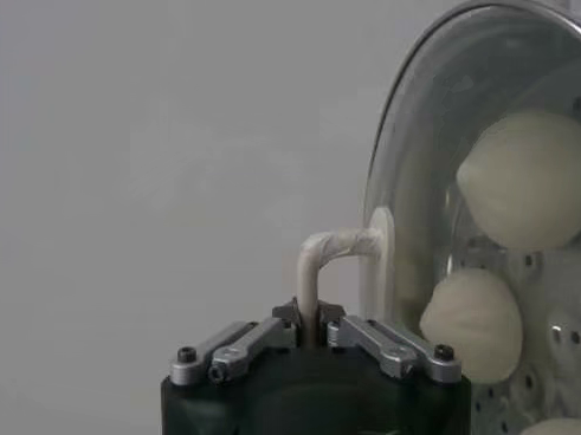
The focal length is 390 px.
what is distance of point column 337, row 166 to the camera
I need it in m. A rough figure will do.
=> 0.53 m or so.
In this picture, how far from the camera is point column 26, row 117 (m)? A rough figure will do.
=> Its depth is about 0.49 m.
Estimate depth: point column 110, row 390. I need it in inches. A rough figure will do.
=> The depth is 19 in.
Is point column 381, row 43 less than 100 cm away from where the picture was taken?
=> yes
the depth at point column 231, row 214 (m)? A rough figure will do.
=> Around 0.51 m.
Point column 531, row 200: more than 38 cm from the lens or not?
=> no
